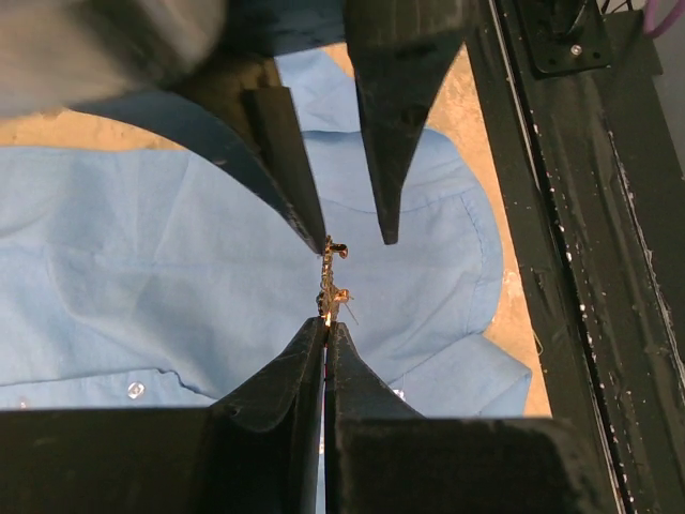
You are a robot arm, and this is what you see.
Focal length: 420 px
The side offset from the fingertips to the light-blue garment seen at x=153, y=275 works out to 5.6 in to the left.
Along the gripper's pointing direction, the light-blue garment seen at x=153, y=275 lies ahead of the fingertips by 5.0 in.
